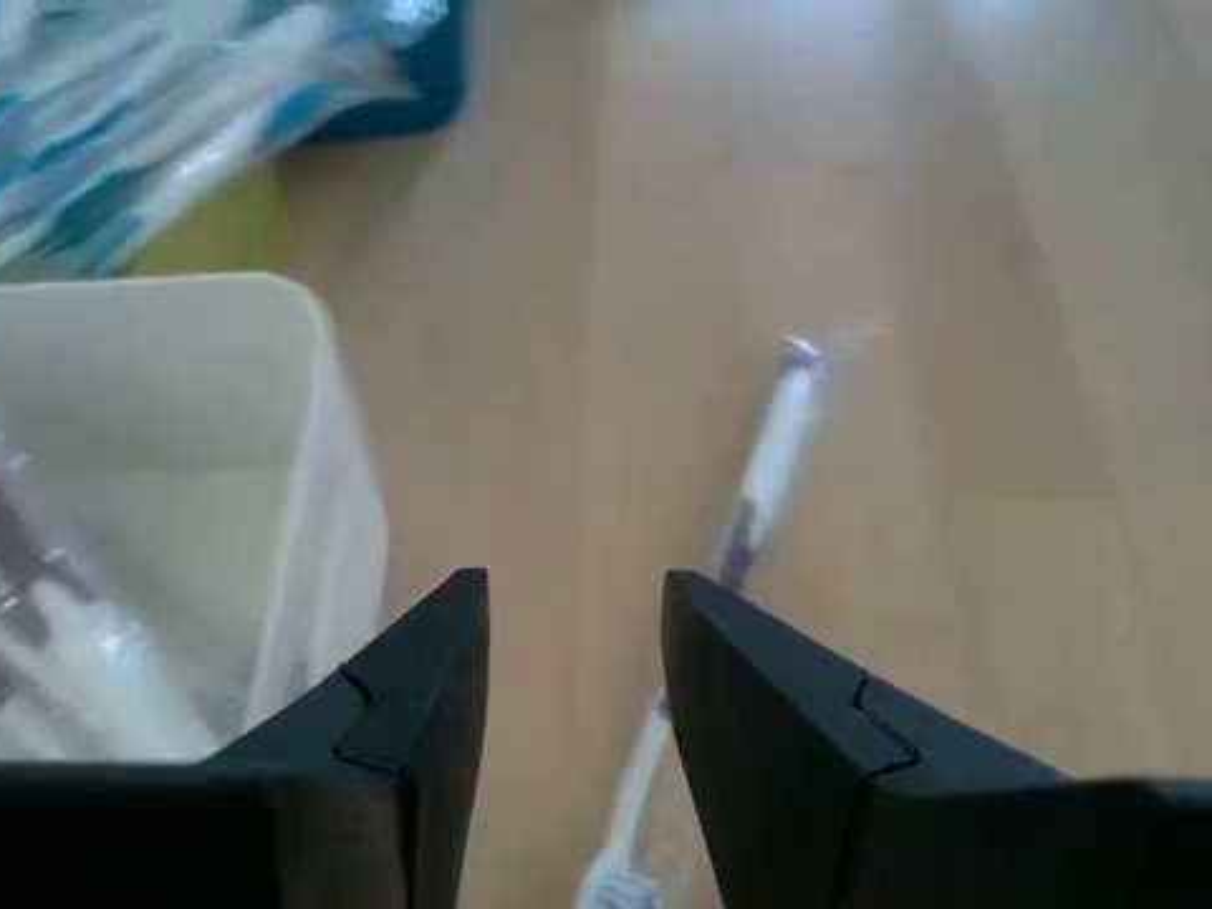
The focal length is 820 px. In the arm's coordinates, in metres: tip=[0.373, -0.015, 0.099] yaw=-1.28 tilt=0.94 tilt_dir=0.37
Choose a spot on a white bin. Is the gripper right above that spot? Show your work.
White bin: pixel (162, 382)
Where the gripper would land: (589, 783)
Error right in the picture: about -0.102 m
Error up in the picture: about 0.089 m
Picture right, in the arm's axes = (cos(yaw), sin(yaw)) = (cos(-1.28), sin(-1.28)) = (0.287, -0.958)
Picture up, in the arm's axes = (-sin(yaw), cos(yaw)) = (0.958, 0.287)
Move = error right * picture right + error up * picture up = -0.102 * (0.287, -0.958) + 0.089 * (0.958, 0.287) = (0.056, 0.123) m
New position = tip + move = (0.373, -0.015) + (0.056, 0.123) = (0.429, 0.108) m
Distance to move = sqrt(0.056^2 + 0.123^2) = 0.135 m
Lined up (within 0.02 m)? 0.135 >= 0.02, so no
